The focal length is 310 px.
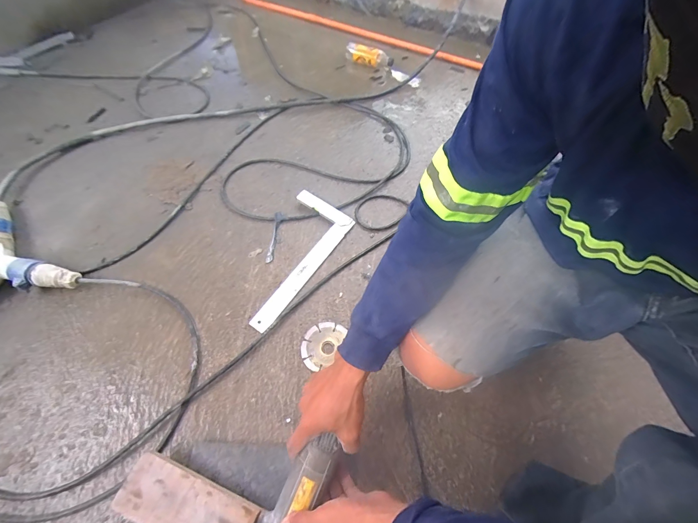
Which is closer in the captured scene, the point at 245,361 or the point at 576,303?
the point at 576,303

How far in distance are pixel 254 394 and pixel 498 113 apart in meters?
0.588

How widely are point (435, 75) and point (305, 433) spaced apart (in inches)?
49.41

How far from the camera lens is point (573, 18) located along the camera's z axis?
0.199 m

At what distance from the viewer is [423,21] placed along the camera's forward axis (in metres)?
1.343

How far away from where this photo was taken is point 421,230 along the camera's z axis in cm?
36.9

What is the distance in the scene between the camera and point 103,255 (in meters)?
0.721

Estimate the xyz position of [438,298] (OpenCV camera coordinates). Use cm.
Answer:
(11.7, 4.8, 39.7)

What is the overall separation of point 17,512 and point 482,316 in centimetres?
76.9

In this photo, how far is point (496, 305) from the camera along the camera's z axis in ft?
1.223

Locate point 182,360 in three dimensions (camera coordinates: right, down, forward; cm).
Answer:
(-33.3, 19.8, 60.9)

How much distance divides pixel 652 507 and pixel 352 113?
3.523ft

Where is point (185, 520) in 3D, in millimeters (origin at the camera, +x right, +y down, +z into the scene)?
(-241, 382, 449)

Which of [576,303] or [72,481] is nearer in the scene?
[576,303]

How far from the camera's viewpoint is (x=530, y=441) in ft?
1.841

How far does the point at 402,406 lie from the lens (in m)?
0.584

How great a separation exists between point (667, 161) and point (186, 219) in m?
0.853

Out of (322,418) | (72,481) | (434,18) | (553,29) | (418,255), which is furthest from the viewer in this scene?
(434,18)

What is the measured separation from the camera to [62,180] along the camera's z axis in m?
0.844

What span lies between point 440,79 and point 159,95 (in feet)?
3.279

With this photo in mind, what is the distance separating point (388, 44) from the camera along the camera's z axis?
1255 mm

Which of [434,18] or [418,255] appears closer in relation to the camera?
[418,255]

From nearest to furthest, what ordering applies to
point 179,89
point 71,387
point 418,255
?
point 418,255 → point 71,387 → point 179,89
